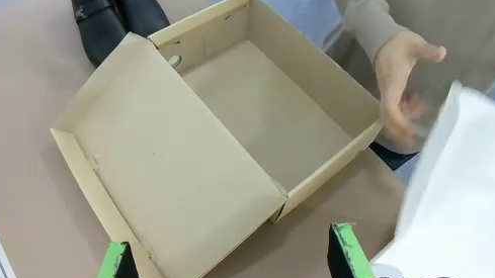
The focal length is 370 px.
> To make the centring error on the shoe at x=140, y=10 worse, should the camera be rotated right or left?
right
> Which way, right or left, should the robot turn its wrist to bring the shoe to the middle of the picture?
left
